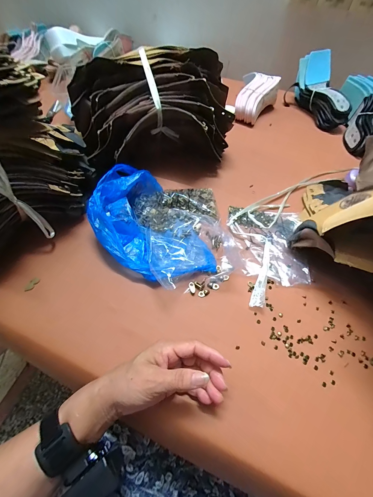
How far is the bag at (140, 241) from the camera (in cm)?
38.0
